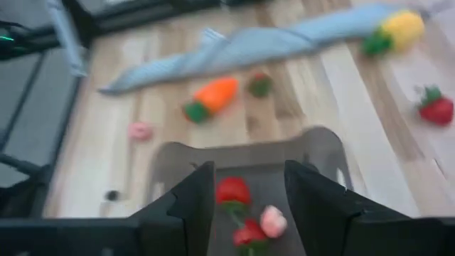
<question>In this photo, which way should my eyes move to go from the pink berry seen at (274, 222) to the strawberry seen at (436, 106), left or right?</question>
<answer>right</answer>
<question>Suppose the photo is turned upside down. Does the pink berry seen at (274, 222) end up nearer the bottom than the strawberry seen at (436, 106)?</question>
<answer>no</answer>
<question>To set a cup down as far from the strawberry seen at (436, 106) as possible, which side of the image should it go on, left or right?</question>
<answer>left</answer>
